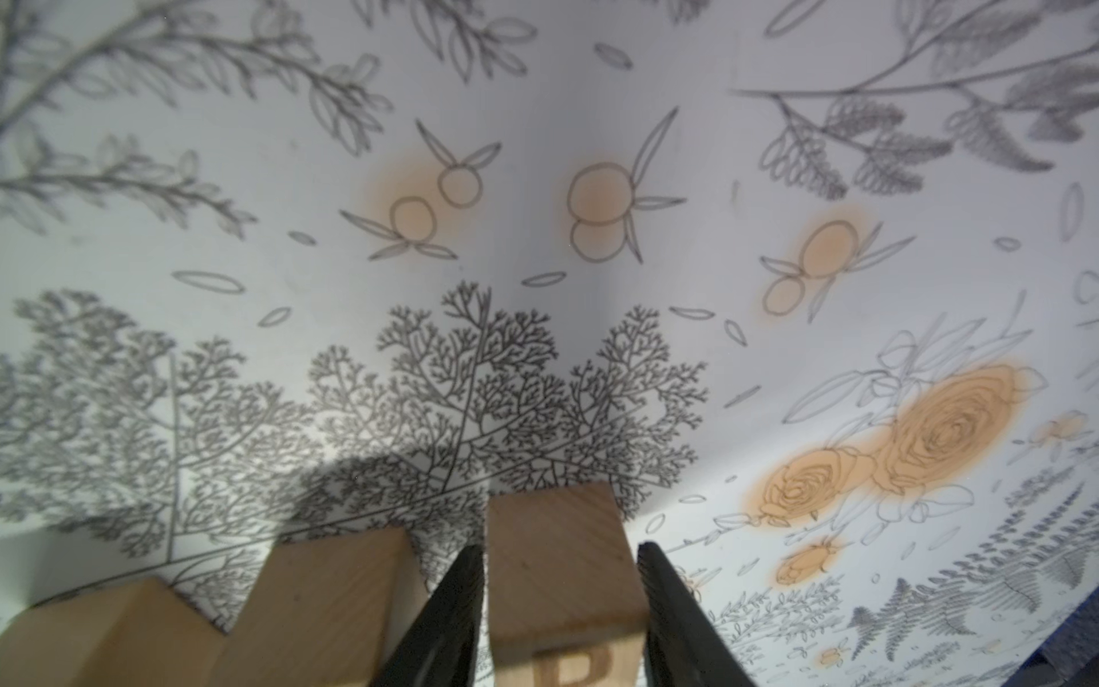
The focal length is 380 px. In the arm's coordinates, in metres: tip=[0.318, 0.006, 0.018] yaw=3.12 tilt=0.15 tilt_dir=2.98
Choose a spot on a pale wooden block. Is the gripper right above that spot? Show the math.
Pale wooden block: at (123, 635)
Spot straight below the gripper: (553, 540)
Gap right in the picture ≈ -0.089 m
Gap up in the picture ≈ 0.004 m
Picture right, in the arm's axes = (cos(yaw), sin(yaw)) = (cos(3.12), sin(3.12)) = (-1.000, 0.022)
Picture up, in the arm's axes = (-sin(yaw), cos(yaw)) = (-0.022, -1.000)
Move = gap right × picture right + gap up × picture up = -0.089 × (-1.000, 0.022) + 0.004 × (-0.022, -1.000) = (0.089, -0.006) m
Goal = tip + move = (0.318, 0.006) + (0.089, -0.006) = (0.407, 0.000) m
Distance to move = √(0.089² + (-0.006)²) = 0.089 m
Lined up (within 0.02 m)? 0.089 ≥ 0.02, so no
